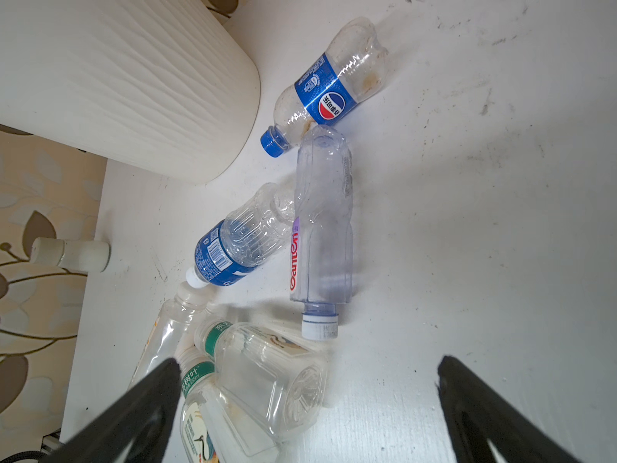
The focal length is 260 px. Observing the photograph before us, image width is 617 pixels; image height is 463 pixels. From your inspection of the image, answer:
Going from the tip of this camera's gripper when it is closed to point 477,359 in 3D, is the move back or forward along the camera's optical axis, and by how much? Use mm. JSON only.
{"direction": "forward", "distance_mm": 91}

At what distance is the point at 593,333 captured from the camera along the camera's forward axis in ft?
0.516

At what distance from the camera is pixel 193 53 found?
287mm

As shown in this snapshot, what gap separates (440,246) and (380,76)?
16.1cm

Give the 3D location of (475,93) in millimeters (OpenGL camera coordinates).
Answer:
(143, 110, -218)

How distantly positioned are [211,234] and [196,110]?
0.474 feet

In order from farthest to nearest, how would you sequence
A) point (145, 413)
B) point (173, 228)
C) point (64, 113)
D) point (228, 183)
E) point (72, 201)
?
point (72, 201) > point (173, 228) > point (228, 183) > point (64, 113) > point (145, 413)

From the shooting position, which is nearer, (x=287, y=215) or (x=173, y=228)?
(x=287, y=215)

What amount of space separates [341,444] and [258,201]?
0.713ft

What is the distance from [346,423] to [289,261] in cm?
15.3

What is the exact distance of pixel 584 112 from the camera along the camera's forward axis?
0.579ft

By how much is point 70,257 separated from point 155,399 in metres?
0.607

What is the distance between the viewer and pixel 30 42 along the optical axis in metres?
0.200

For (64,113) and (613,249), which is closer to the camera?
(613,249)

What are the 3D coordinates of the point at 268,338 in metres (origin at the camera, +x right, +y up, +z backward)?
(-0.037, -0.094, -0.246)

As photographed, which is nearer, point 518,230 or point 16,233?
point 518,230

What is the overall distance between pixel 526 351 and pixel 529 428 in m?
0.146

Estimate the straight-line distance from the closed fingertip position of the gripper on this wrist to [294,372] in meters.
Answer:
0.129

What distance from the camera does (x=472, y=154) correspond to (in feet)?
0.692

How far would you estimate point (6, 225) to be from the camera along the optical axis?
577 mm

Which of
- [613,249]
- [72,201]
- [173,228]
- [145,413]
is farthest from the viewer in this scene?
[72,201]

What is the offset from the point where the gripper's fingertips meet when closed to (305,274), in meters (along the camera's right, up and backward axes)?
(-0.002, 0.015, -0.125)

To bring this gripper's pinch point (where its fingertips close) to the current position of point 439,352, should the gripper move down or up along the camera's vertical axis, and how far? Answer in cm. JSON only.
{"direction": "down", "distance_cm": 3.9}

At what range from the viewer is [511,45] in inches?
8.23

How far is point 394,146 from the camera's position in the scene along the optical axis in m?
0.250

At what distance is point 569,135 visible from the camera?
17.9 cm

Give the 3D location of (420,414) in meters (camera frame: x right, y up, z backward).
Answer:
(0.086, -0.131, -0.200)
